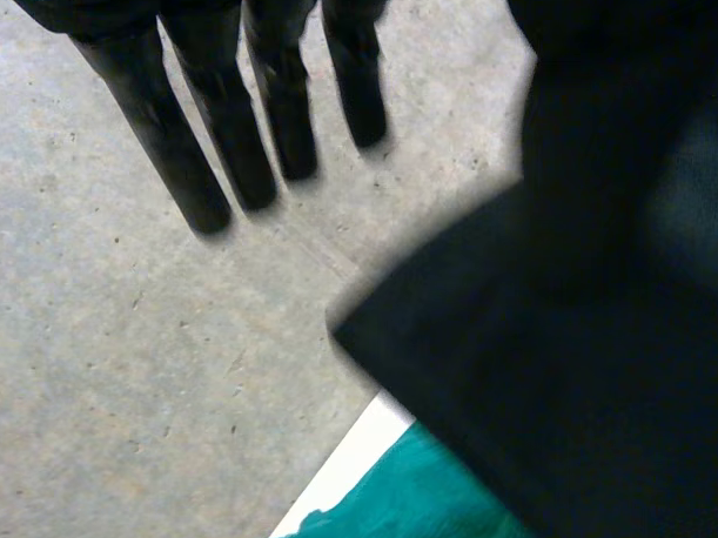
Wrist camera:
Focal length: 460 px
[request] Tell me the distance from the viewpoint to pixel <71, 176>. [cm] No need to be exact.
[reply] Approximately 46 centimetres
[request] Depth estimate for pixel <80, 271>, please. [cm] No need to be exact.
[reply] Approximately 46 centimetres
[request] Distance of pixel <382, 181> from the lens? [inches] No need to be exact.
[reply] Approximately 21 inches
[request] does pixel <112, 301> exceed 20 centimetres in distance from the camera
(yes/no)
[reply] Yes
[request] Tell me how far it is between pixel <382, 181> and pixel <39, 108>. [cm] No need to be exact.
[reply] Approximately 37 centimetres
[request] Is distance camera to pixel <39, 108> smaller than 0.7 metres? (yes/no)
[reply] Yes
